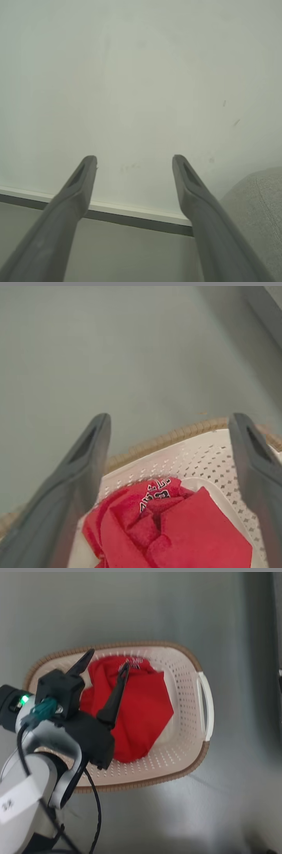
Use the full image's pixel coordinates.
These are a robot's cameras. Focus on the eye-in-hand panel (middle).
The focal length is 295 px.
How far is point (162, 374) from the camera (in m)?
0.466
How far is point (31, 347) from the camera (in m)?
0.428
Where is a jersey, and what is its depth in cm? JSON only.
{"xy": [169, 553], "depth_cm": 27.3}
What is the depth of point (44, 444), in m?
0.379
